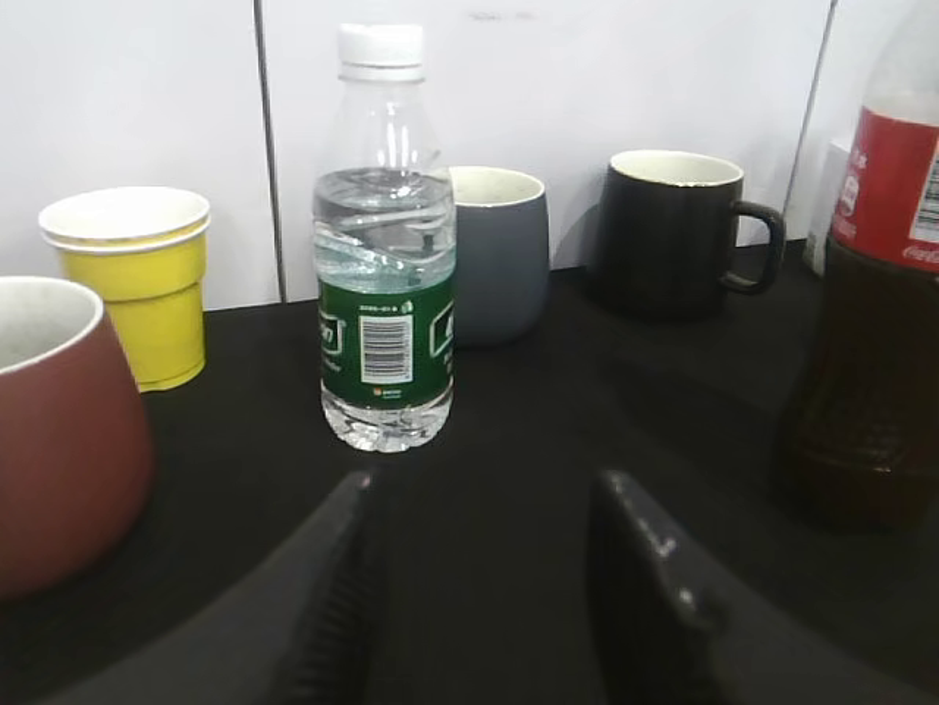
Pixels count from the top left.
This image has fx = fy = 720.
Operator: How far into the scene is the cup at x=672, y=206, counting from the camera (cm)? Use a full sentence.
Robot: The camera is separated from the cup at x=672, y=206 by 40.9 cm.
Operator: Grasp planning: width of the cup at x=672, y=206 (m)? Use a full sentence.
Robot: The cup at x=672, y=206 measures 0.104 m across.
